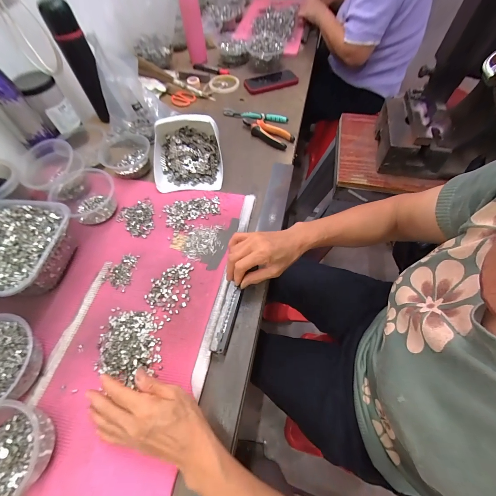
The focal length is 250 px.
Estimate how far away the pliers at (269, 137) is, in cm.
65.6
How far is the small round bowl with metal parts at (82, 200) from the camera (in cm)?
50.5
